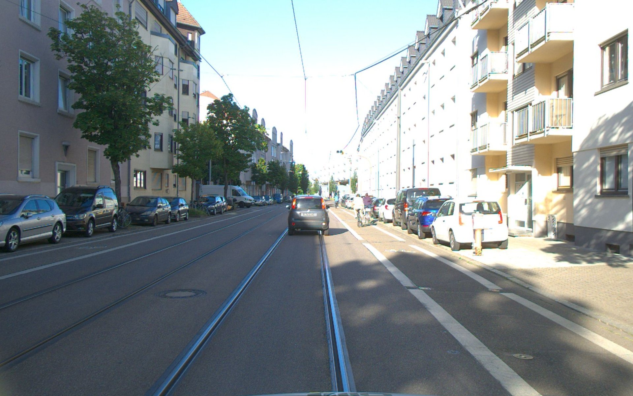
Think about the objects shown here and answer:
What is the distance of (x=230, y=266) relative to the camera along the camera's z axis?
1136 cm

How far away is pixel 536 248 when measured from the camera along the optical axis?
14.5 metres

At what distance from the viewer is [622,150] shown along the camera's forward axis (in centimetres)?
1391

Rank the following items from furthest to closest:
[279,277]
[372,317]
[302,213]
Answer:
1. [302,213]
2. [279,277]
3. [372,317]

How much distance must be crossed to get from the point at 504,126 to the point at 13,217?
17.9m

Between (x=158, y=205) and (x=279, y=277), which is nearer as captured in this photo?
(x=279, y=277)

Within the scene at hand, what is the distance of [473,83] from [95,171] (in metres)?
20.6

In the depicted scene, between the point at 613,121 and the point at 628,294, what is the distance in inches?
282

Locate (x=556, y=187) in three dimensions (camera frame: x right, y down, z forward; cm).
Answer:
(825, -23, 1872)

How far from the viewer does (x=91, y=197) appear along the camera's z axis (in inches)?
817

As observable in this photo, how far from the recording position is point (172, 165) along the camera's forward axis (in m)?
41.2

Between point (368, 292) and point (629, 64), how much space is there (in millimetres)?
9651

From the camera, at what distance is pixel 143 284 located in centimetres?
918

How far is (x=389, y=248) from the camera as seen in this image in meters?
15.7

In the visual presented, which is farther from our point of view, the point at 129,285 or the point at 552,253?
the point at 552,253

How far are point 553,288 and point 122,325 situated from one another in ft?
23.0

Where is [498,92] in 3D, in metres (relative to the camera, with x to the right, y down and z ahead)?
(8.15, -4.51, 24.56)

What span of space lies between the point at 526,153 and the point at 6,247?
1731 centimetres

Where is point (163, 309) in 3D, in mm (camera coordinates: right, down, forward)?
(-2104, 1448, 7068)

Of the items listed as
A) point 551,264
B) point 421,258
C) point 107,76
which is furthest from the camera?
point 107,76

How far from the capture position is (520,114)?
1876 cm

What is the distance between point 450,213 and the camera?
1615 centimetres

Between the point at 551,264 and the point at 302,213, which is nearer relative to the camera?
the point at 551,264
